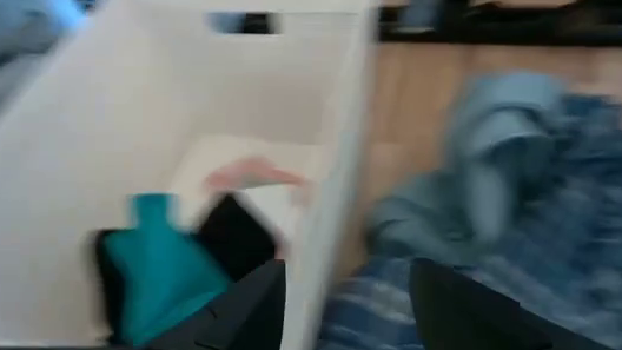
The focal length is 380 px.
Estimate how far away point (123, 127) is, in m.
0.457
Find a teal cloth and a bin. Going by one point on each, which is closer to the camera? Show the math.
Teal cloth: at (508, 112), depth: about 34.4 cm
Bin: at (157, 92), depth: about 49.5 cm
Compare the depths: 34.4 < 49.5
Closer to the camera: teal cloth
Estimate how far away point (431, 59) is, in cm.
63.1
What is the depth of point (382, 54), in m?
0.660
